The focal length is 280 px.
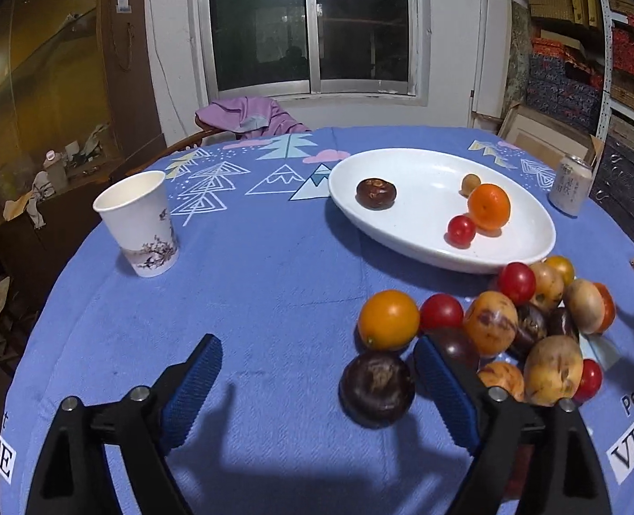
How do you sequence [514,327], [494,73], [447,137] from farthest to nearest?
[494,73] → [447,137] → [514,327]

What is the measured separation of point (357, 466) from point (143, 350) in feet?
0.530

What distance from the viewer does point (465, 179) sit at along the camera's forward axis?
0.297 m

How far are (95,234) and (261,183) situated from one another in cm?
24.9

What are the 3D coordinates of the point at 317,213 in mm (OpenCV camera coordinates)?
(0, -47, 292)

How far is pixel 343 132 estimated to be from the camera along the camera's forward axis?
506 millimetres

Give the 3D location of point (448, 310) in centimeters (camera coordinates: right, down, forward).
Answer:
(8.1, 3.2, 15.3)

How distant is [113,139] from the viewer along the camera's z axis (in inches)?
30.67

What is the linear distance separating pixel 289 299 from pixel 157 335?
0.107 metres

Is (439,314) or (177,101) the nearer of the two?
(439,314)

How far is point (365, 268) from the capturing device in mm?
224

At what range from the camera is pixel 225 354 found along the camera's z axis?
166 mm

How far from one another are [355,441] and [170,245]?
220 millimetres

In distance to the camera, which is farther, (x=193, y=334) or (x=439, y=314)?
(x=193, y=334)

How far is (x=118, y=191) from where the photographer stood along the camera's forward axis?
0.212m

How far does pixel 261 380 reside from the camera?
0.152 m

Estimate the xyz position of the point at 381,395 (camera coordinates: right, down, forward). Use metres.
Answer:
(0.031, 0.066, 0.118)

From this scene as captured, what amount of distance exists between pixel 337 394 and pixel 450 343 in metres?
0.069

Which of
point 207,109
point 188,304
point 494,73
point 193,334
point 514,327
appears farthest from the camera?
point 494,73

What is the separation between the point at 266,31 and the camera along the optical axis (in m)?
1.028

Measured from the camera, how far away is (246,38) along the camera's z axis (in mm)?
1042

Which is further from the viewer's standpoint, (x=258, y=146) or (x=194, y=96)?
(x=194, y=96)

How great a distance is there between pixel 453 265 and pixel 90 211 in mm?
1135
